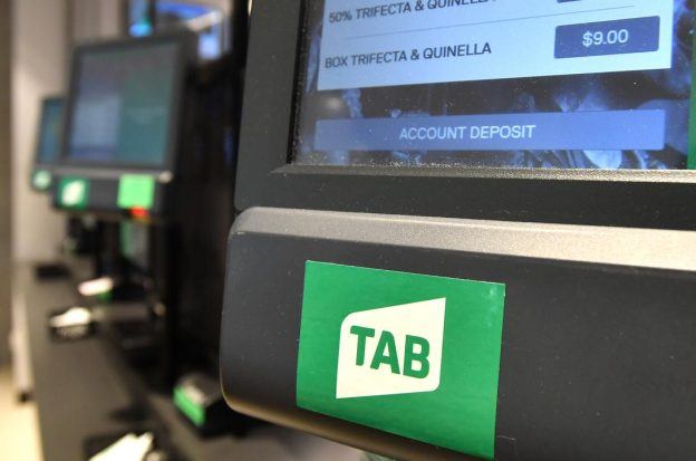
* **the background monitor at (125, 104) camera range:** 1.85 m
